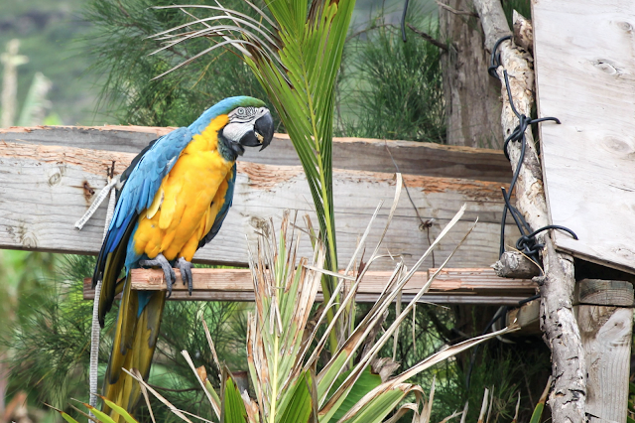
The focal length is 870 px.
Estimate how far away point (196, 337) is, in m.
2.571
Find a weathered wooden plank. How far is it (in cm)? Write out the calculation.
Pixel: (369, 284)
Endpoints: (87, 284), (536, 284)
Size in the image = 536 - 87 = 449 px
Actual size ≈ 92.6 cm
Distance from the camera = focal length × actual size / size in the image = 870 × 92.6 / 449 = 179.4 cm
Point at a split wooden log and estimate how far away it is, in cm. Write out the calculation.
Pixel: (515, 266)
Endpoints: (492, 264), (540, 270)
Size in the image = √((540 - 492)² + (270 - 264)²) = 48 px
Actual size ≈ 9.2 cm
Distance from the camera = focal length × actual size / size in the image = 870 × 9.2 / 48 = 166.7 cm
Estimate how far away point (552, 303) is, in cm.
159.8
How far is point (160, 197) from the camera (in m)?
2.019
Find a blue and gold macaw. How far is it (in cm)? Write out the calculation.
Pixel: (170, 224)
Endpoints: (104, 406), (226, 99)
Size in the image = √((226 - 104)² + (406 - 99)²) = 330 px
Actual size ≈ 76.2 cm
Distance from the camera = focal length × actual size / size in the image = 870 × 76.2 / 330 = 200.9 cm
